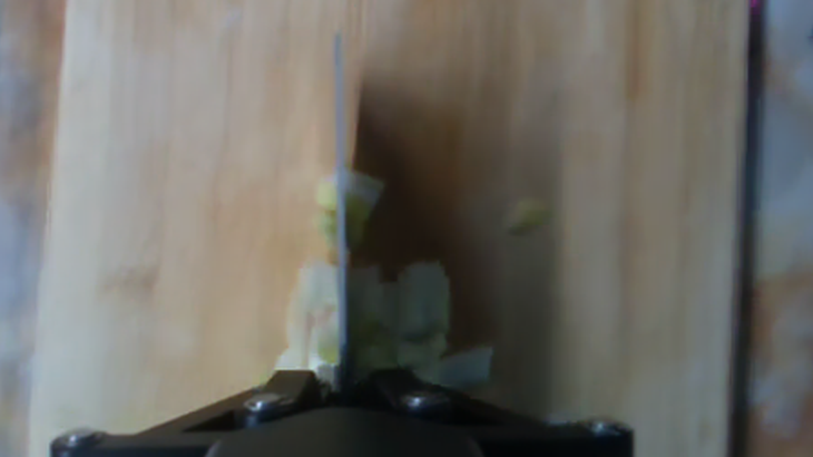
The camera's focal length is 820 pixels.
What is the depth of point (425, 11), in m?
0.284
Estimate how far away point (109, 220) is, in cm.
28.1
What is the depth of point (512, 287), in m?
0.280
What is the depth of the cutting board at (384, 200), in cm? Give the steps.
True size: about 23.4 cm
Opposite edges: (51, 188), (736, 213)
Apparent size = sqrt((736 - 51)^2 + (213 - 188)^2) = 685 px
Depth = focal length * true size / apparent size = 820 * 23.4 / 685 = 28.0 cm
